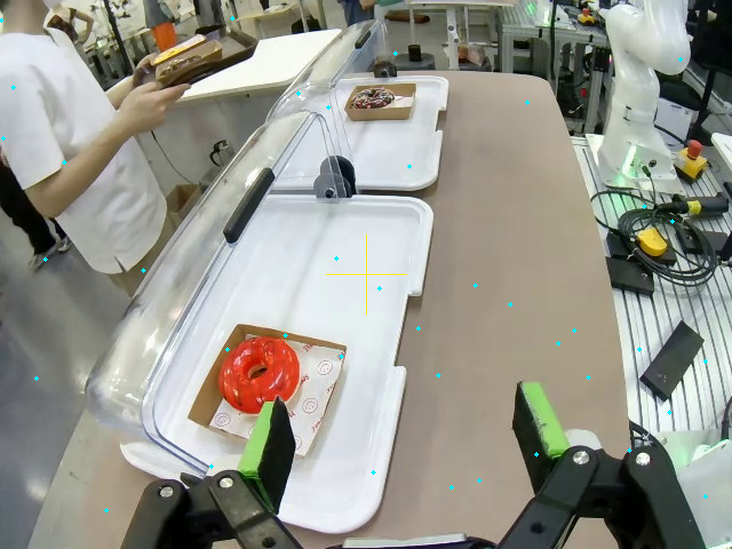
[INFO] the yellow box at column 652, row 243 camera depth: 660 mm
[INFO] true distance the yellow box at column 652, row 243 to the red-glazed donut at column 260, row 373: 721 mm
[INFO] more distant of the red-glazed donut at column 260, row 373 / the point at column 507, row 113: the point at column 507, row 113
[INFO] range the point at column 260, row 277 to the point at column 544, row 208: 436 mm
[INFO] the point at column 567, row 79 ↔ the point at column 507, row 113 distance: 2267 mm
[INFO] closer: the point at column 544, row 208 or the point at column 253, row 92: the point at column 544, row 208
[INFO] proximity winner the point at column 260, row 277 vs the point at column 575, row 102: the point at column 260, row 277
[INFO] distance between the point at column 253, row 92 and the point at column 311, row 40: 442 mm
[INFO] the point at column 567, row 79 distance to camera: 2454 mm
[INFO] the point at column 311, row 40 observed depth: 1407 mm
